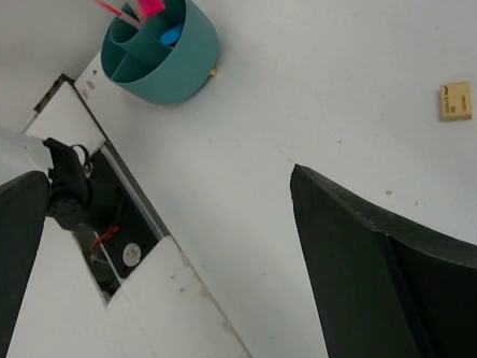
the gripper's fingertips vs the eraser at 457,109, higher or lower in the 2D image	lower
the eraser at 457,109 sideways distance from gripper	24.9 cm right
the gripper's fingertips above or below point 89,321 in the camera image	above
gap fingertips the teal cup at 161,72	37.0 cm
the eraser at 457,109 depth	37.4 cm
